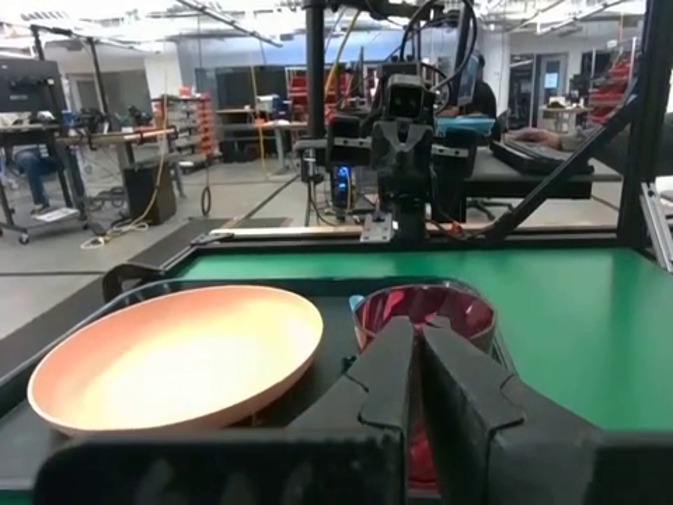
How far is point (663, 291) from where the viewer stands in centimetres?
44.4

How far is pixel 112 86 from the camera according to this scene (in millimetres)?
4284

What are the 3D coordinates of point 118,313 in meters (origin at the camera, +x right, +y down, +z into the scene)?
(-0.196, 0.055, 0.426)

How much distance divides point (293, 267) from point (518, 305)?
0.895 feet

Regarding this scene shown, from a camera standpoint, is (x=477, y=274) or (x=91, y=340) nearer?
(x=91, y=340)

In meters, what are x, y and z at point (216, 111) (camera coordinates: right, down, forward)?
(-1.120, -1.328, 4.383)

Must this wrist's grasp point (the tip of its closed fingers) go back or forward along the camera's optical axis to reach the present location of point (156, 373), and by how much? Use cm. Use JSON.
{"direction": "forward", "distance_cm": 26.1}

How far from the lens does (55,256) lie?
281.4 centimetres

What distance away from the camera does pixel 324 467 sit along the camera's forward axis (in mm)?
36

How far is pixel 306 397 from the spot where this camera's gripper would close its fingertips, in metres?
0.25

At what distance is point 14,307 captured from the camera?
2.25 meters

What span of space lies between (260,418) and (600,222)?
0.57 m

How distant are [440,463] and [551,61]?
4.27m

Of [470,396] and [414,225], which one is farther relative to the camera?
[414,225]

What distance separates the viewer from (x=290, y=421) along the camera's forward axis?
1.038 ft

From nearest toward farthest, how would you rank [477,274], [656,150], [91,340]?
[91,340] < [477,274] < [656,150]

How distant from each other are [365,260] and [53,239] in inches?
122.68

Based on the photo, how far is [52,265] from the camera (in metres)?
2.68

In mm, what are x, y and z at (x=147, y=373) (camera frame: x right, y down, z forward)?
(-149, 96, 370)

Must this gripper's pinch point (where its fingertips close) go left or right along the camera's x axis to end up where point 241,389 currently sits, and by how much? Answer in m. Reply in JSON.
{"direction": "left", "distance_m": 0.089}

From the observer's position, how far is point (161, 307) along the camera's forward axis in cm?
44.4

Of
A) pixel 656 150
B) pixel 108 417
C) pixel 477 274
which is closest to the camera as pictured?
pixel 108 417

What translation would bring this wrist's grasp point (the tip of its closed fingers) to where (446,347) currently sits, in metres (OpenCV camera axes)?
(0.002, -0.002, -0.023)

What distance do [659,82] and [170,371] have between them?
71.6cm

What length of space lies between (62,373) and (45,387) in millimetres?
24

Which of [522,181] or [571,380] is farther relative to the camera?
[522,181]

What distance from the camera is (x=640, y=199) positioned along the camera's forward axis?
2.047 ft
